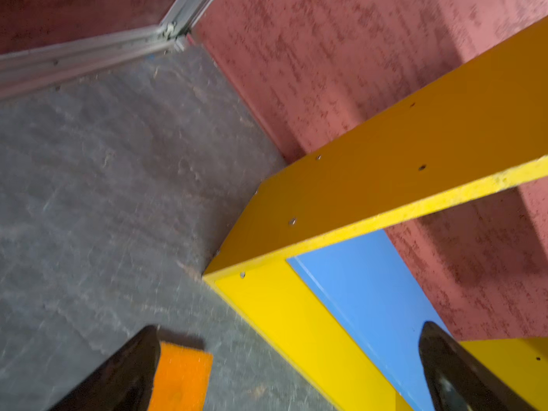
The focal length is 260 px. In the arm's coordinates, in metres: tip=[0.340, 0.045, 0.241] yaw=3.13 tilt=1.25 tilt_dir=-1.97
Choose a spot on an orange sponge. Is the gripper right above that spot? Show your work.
Orange sponge: at (182, 382)
Spot straight below the gripper: (81, 362)
Gap right in the image ≈ 0.083 m
Gap up in the image ≈ -0.012 m
Image right, in the arm's axes = (cos(yaw), sin(yaw)) = (cos(3.13), sin(3.13)) = (-1.000, 0.012)
Image up, in the arm's axes = (-sin(yaw), cos(yaw)) = (-0.012, -1.000)
Move = gap right × image right + gap up × image up = 0.083 × (-1.000, 0.012) + (-0.012) × (-0.012, -1.000) = (-0.083, 0.013) m
New position = tip + move = (0.340, 0.045) + (-0.083, 0.013) = (0.257, 0.058) m
Distance to move = √((-0.083)² + 0.013²) = 0.084 m
Lined up (within 0.02 m)? 0.084 ≥ 0.02, so no
